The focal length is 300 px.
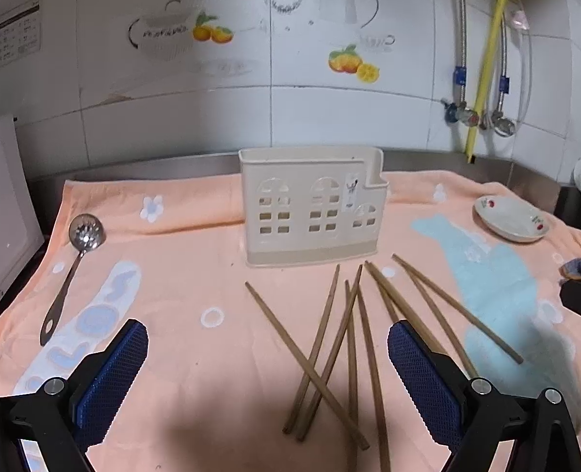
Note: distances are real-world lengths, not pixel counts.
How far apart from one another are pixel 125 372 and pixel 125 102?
18.28 inches

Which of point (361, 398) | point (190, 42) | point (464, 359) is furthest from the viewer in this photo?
point (190, 42)

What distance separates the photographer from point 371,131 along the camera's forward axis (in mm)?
522

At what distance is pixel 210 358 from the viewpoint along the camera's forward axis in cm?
25.5

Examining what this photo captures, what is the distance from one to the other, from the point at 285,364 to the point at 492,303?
285 millimetres

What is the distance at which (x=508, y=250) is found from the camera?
0.44 meters

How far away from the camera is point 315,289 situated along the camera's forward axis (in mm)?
353

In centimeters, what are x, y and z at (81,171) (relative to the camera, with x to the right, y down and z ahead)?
(-35.6, -11.4, 41.4)

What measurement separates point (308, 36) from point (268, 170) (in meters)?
0.28

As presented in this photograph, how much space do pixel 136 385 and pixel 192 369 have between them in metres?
0.06

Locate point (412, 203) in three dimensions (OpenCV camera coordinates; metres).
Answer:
(0.250, -0.067, 0.573)

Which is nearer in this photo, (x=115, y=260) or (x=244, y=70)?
(x=115, y=260)

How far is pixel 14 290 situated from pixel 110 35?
427 mm

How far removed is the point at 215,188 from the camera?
18.39 inches

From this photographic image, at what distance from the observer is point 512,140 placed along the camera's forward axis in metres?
0.60

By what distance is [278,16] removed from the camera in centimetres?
38.7

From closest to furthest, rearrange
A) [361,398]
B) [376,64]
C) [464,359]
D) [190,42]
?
[361,398], [464,359], [190,42], [376,64]

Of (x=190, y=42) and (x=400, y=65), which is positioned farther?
(x=400, y=65)

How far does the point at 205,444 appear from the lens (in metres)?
0.18

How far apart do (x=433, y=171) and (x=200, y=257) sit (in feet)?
1.56

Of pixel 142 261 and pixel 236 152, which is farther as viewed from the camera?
pixel 236 152

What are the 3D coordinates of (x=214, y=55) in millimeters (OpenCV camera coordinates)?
(-115, -285, 399)

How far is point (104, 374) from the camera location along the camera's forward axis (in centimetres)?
6.8
